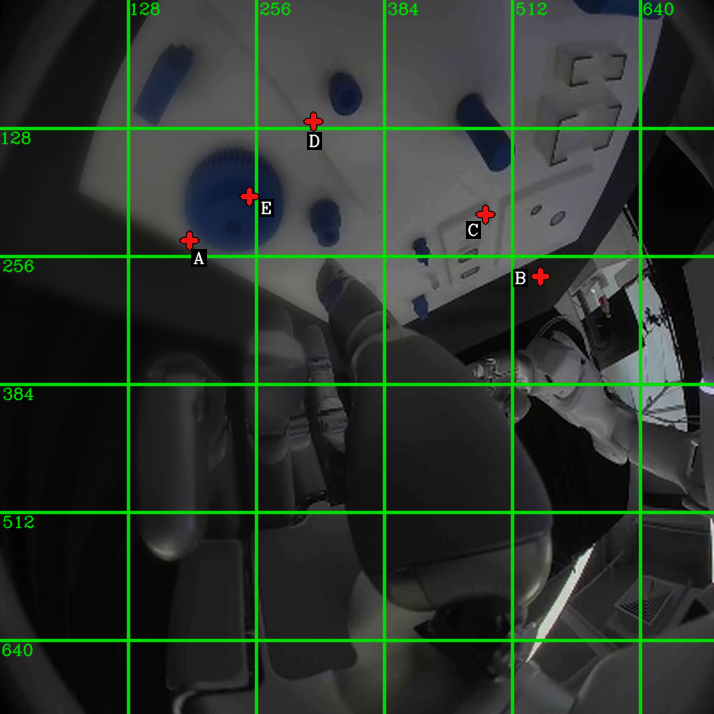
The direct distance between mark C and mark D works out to 16.6cm.
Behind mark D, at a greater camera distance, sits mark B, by 26.0cm.
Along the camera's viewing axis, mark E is 11.3cm out.
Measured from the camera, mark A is 13.8cm away.
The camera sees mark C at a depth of 18.4cm.
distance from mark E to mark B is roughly 46.6cm
